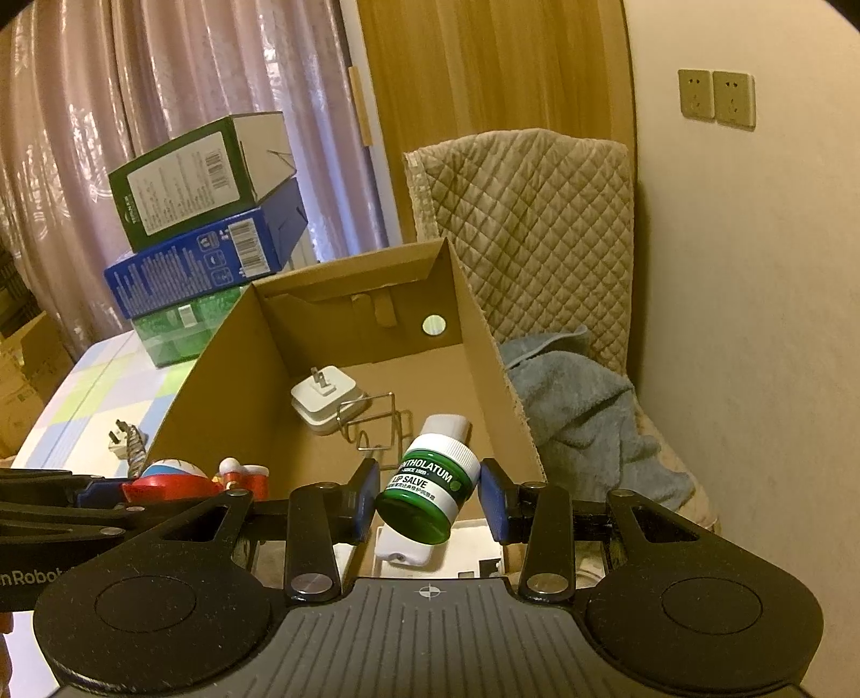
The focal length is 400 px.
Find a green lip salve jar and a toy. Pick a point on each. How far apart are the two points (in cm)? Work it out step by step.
Green lip salve jar: pixel (427, 492), depth ≈ 12.1 cm
Toy: pixel (172, 480), depth ≈ 13.3 cm
Offset in the image plane ≈ 10.2 cm
Depth offset = 13.3 − 12.1 = 1.2 cm
Straight-line distance = √(offset in the image plane² + depth offset²) = √(10.2² + 1.2²) = 10.3 cm
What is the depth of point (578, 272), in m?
0.702
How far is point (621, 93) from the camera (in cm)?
57.8
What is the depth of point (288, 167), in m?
0.573
